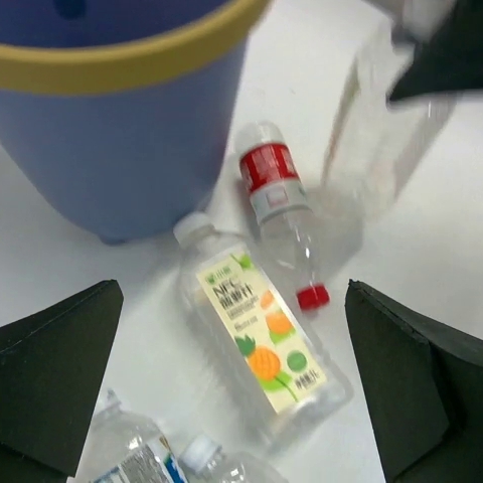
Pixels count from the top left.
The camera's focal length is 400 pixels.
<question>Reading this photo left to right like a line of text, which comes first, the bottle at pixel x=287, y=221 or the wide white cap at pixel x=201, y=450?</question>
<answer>the wide white cap</answer>
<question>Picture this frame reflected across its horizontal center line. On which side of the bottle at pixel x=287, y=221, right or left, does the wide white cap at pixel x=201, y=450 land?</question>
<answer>left</answer>
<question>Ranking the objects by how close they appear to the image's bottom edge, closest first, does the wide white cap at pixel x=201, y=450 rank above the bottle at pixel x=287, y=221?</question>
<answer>yes</answer>
